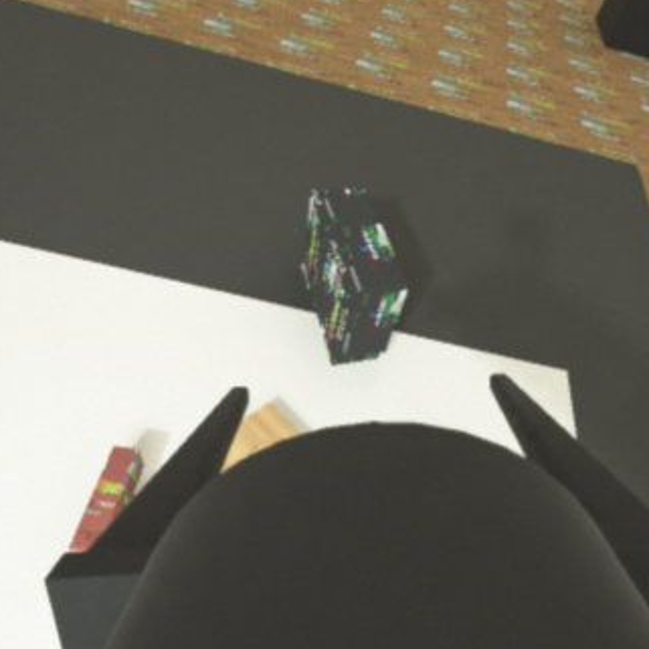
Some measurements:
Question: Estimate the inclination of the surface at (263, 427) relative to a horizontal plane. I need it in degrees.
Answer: Approx. 0°

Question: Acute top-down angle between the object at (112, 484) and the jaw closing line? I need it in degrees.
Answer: Approx. 83°

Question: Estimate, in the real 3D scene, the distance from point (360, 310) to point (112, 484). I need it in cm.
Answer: Approx. 19.1 cm

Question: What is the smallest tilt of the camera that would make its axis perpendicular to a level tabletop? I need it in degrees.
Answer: Approx. 39°

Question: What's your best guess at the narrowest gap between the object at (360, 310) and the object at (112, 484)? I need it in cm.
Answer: Approx. 15.2 cm

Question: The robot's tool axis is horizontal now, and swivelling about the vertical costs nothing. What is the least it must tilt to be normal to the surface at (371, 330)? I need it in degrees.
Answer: Approx. 0°

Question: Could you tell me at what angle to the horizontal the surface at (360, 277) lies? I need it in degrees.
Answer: Approx. 1°

